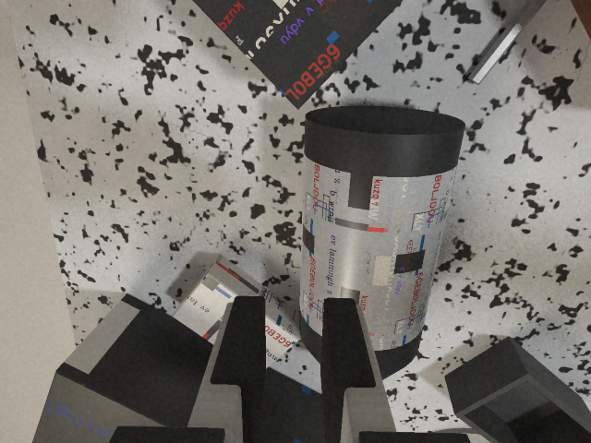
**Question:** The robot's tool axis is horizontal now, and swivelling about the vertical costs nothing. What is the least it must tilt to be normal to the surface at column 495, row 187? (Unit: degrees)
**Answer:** 90 degrees

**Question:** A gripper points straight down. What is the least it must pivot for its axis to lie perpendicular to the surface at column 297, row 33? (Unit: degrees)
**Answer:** 0 degrees

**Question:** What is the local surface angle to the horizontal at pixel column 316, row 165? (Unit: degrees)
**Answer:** 52 degrees

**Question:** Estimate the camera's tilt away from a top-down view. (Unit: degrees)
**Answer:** 27 degrees

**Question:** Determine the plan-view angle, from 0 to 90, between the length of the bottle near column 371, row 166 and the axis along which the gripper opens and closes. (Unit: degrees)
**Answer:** 90 degrees

